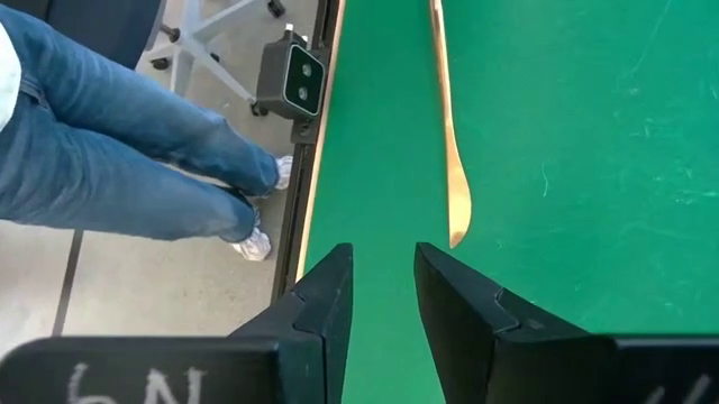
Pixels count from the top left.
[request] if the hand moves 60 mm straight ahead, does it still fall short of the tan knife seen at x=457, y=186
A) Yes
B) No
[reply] A
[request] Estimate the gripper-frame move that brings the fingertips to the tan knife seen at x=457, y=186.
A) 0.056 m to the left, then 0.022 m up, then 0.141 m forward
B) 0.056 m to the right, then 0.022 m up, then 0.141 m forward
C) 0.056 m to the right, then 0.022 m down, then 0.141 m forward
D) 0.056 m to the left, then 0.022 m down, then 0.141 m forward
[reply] C
